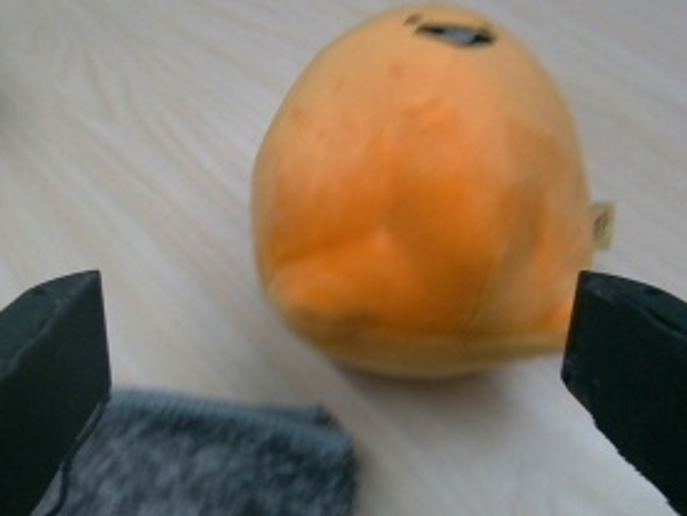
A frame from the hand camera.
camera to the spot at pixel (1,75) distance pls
That's 32.7 cm.

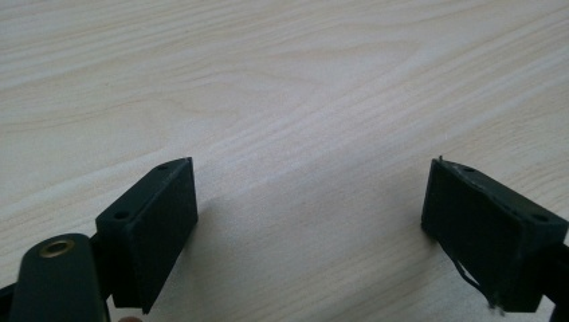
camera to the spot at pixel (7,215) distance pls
That's 10.7 cm.

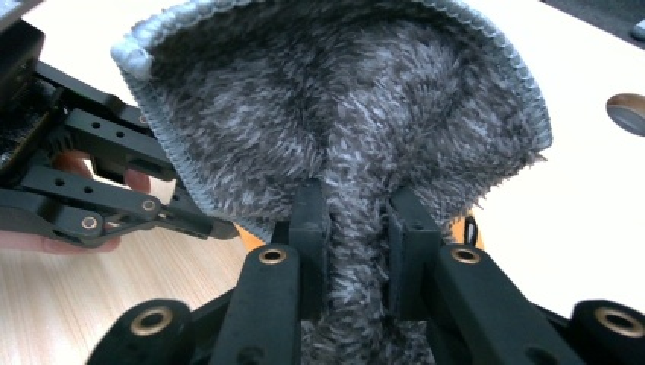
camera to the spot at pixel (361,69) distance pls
That's 8.9 cm.

